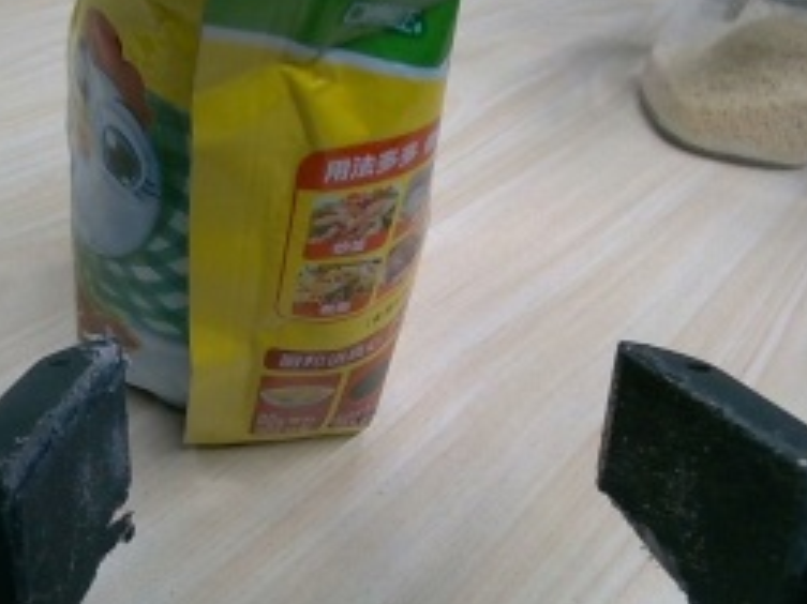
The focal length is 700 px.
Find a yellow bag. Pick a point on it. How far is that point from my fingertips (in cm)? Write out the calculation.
Where the fingertips would meet: pixel (365, 386), depth ≈ 11.4 cm
Yellow bag: pixel (262, 62), depth ≈ 10.1 cm
Forward = object depth - fingertip depth = 10.1 - 11.4 = -1.3 cm
Right of the fingertips ≈ -1.6 cm
Down from the fingertips ≈ -4.8 cm
Total distance = √(forward² + right² + down²) = √((-1.3)² + (-1.6)² + (-4.8)²) = 5.2 cm
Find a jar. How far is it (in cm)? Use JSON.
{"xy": [789, 27], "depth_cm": 25.2}
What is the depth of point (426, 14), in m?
0.10
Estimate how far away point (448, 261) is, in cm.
23.1
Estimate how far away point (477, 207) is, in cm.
25.2
